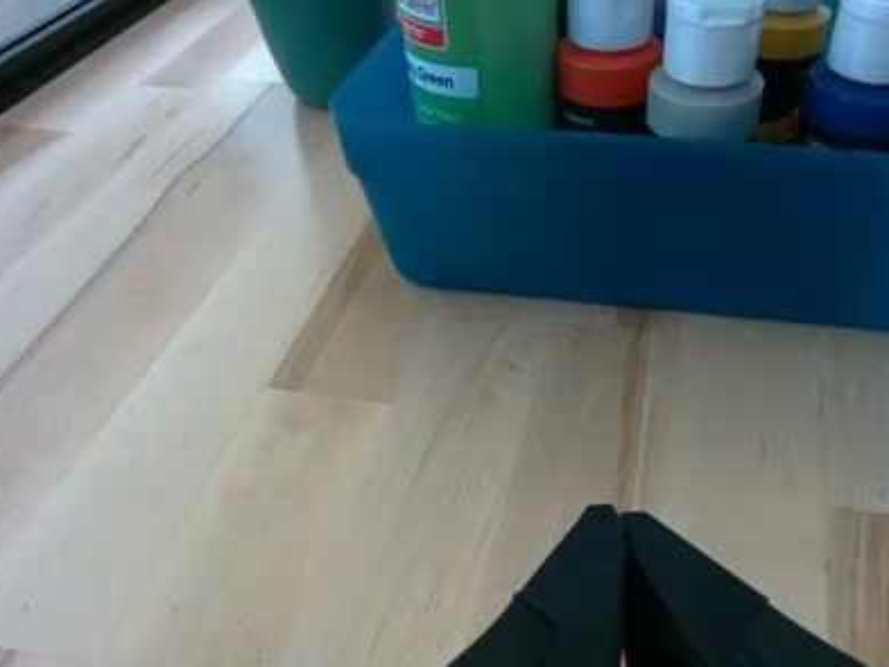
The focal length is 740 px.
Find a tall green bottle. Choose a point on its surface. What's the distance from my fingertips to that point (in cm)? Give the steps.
Where the fingertips would meet: pixel (619, 538), depth ≈ 11.0 cm
Tall green bottle: pixel (478, 55), depth ≈ 21.2 cm
Ahead = object depth - fingertip depth = 21.2 - 11.0 = 10.2 cm
Right of the fingertips ≈ -3.1 cm
Down from the fingertips ≈ -12.2 cm
Distance = √(ahead² + right² + down²) = √(10.2² + (-3.1)² + (-12.2)²) = 16.2 cm
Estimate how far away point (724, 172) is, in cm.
21.1
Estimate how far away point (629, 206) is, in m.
0.226
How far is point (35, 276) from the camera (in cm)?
28.7
